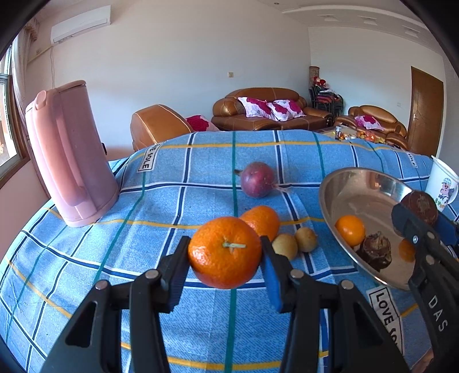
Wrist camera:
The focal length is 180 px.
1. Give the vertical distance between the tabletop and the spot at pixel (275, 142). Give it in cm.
approx. 5.1 centimetres
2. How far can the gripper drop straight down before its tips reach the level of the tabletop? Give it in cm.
approx. 5.0 centimetres
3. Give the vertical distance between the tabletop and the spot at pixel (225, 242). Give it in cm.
approx. 8.1 centimetres
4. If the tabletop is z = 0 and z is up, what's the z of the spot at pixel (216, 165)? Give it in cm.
approx. 2.3 centimetres
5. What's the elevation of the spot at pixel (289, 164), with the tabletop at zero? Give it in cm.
approx. 2.5 centimetres
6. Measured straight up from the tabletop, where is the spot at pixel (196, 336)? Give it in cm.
approx. 0.0 centimetres
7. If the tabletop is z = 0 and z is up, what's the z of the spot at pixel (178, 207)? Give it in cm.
approx. 0.0 centimetres
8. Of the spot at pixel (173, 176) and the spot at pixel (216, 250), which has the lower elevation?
the spot at pixel (173, 176)
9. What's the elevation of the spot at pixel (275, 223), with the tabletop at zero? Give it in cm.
approx. 2.7 centimetres
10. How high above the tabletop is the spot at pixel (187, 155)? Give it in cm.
approx. 3.9 centimetres
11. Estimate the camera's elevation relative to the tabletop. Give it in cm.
approx. 15.6 centimetres
